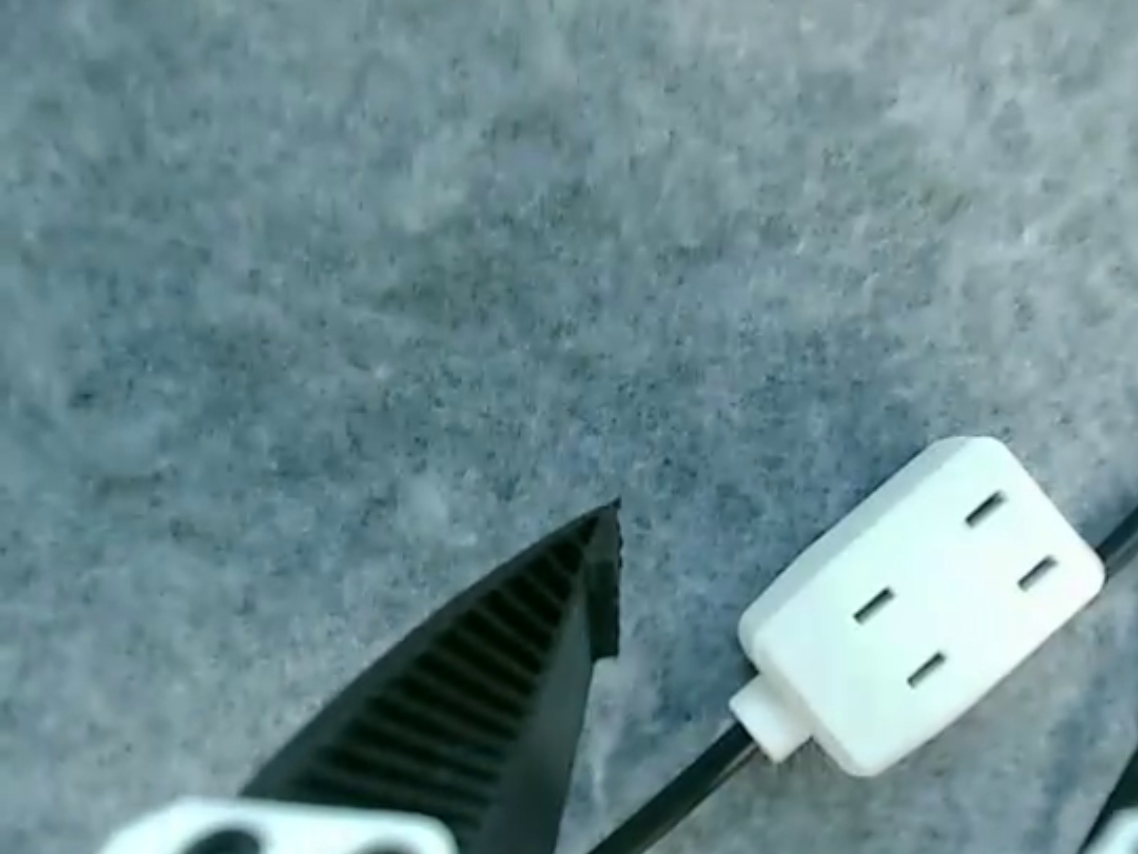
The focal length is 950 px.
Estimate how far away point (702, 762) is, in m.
0.161
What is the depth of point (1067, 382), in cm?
15.5
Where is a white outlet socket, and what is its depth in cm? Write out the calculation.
Location: (921, 608)
Edge pixels: (757, 741), (1043, 495)
Size in the image = sqrt((1043 - 757)^2 + (741 - 495)^2) = 377 px
Physical size: about 5.7 cm
Depth = focal length * physical size / size in the image = 950 * 5.7 / 377 = 14.4 cm
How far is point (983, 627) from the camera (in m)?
0.136
